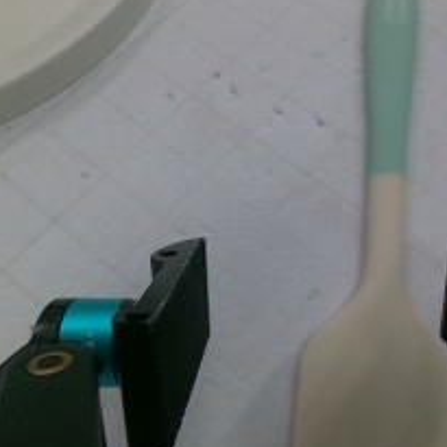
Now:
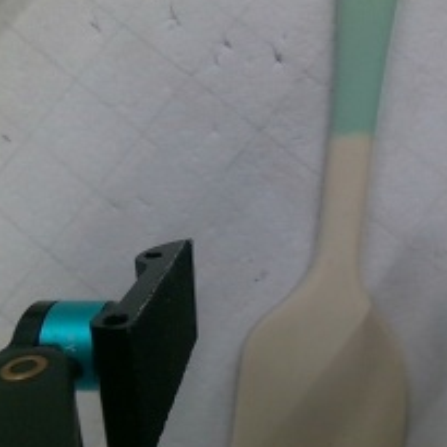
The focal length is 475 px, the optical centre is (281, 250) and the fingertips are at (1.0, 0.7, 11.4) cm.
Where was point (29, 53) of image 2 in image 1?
[112, 113]
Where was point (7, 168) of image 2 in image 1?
[83, 200]
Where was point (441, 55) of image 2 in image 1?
out of view
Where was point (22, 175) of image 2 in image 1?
[96, 205]
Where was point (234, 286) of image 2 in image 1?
[289, 303]
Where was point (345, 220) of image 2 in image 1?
[386, 244]
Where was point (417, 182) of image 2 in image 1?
[443, 217]
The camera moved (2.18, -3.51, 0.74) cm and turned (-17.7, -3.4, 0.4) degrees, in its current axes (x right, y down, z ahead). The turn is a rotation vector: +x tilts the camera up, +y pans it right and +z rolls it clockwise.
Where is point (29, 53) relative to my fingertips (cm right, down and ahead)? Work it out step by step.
Same point in image 1: (112, 113)
Lens distortion: small
Without the rotation = (112, 113) rotated by (17.7, 3.4, -0.4) degrees = (119, -61)
Disparity in y = -61 − 53 = -114 px
Pixels from centre = -61 − 250 = -311 px
Depth = (focal length × move down − pixels from centre × move ahead) ÷ disparity = (475 × (-3.51) − (-311) × 0.74) ÷ (-114) = (-1667.25 − (-230.14)) ÷ (-114) = -1437.11 ÷ (-114) = 12.6 cm
Right of the camera = (x − centre x) × depth ÷ focal length = (29 − 281) × 12.6 ÷ 475 = -6.7 cm
Down from the camera = (y − centre y) × depth ÷ focal length = (53 − 250) × 12.6 ÷ 475 = -5.2 cm
Offset = (right, down, depth) − fingertips = (-6.7, -5.2, 12.6) − (1.0, 0.7, 11.4) = (-7.7, -5.9, 1.2) cm
If I closed now, would that point be between the fingertips? no
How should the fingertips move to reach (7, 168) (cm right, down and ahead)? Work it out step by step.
Same point in image 1: (83, 200)
Lens distortion: small
Without the rotation = (83, 200) rotated by (17.7, 3.4, -0.4) degrees = (100, 46)
Disparity in y = 46 − 168 = -122 px
Pixels from centre = 46 − 250 = -204 px
Depth = (focal length × move down − pixels from centre × move ahead) ÷ disparity = (475 × (-3.51) − (-204) × 0.74) ÷ (-122) = (-1667.25 − (-150.96)) ÷ (-122) = -1516.29 ÷ (-122) = 12.4 cm
Right of the camera = (x − centre x) × depth ÷ focal length = (7 − 281) × 12.4 ÷ 475 = -7.2 cm
Down from the camera = (y − centre y) × depth ÷ focal length = (168 − 250) × 12.4 ÷ 475 = -2.1 cm
Offset = (right, down, depth) − fingertips = (-7.2, -2.1, 12.4) − (1.0, 0.7, 11.4) = (-8.2, -2.8, 1.0) cm
If I closed now, would that point be between the fingertips? no
